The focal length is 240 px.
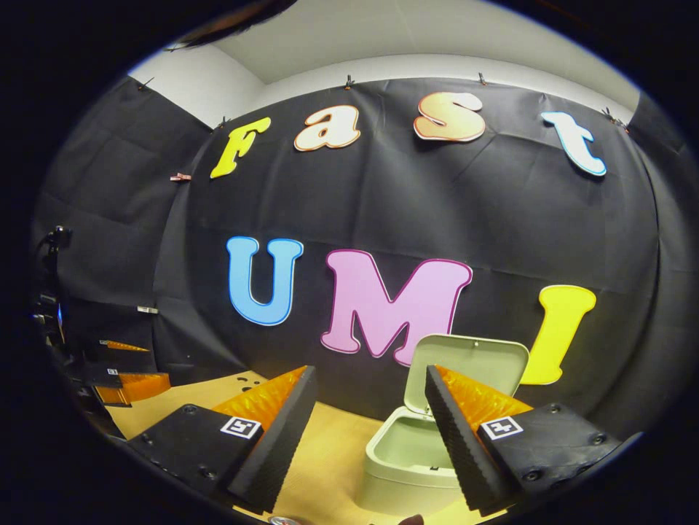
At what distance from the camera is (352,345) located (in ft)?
1.92

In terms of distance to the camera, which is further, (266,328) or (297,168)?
(266,328)

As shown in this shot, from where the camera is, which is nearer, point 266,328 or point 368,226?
point 368,226

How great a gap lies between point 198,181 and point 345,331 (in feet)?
3.21

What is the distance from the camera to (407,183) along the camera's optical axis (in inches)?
20.62

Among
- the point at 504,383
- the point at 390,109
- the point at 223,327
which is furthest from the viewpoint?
the point at 223,327

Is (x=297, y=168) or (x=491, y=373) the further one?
(x=297, y=168)

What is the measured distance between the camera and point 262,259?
0.68 meters

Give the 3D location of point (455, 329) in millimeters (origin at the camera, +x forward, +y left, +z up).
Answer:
(472, -237, -170)

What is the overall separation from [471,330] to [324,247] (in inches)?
16.86

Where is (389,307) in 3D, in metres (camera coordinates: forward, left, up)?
(0.535, -0.094, -0.119)

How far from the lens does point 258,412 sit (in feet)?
0.27

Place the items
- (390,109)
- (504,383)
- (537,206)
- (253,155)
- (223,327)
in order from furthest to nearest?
(223,327)
(253,155)
(390,109)
(537,206)
(504,383)

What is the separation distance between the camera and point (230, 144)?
769 mm

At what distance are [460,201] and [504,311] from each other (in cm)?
29.9

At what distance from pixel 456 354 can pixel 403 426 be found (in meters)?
0.20

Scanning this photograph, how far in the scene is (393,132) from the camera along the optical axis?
21.38 inches

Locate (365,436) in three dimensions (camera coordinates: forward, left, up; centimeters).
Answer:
(52.8, -2.9, -60.0)

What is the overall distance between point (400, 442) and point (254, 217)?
31.09 inches

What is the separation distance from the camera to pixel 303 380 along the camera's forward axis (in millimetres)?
120

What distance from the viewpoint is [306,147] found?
0.64 metres

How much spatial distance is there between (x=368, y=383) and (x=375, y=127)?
32.48 inches

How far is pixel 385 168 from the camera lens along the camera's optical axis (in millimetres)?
546
